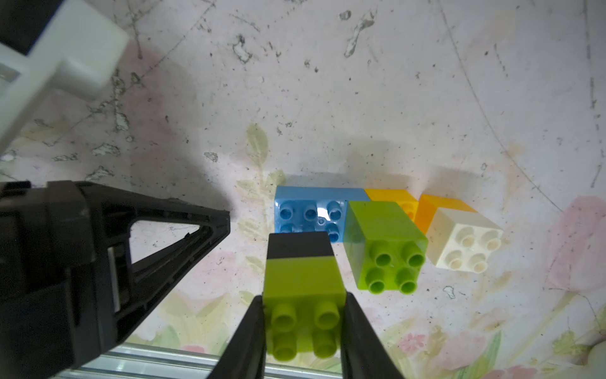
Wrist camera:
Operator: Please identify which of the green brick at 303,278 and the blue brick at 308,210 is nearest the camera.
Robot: The green brick.
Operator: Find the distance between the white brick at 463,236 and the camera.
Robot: Around 12.6 cm.
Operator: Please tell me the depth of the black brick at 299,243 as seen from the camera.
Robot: Around 10.7 cm.
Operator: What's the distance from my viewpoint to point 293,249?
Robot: Around 10.4 cm.
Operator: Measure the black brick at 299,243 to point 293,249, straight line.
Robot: Around 0.5 cm.
